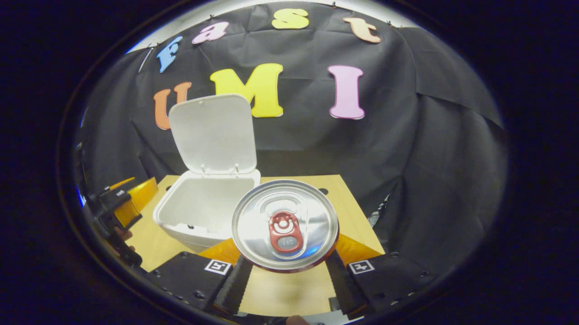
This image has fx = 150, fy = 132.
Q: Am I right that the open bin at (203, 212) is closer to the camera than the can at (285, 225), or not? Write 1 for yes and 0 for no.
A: 0
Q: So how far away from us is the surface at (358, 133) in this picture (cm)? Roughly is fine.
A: Roughly 64 centimetres.
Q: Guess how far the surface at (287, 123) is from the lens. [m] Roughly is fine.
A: That's 0.63 metres.
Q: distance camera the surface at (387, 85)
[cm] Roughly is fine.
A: Depth: 46 centimetres.
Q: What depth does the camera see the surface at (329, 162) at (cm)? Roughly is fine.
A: It's about 76 centimetres away.
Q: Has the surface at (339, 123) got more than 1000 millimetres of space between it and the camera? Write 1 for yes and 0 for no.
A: 0
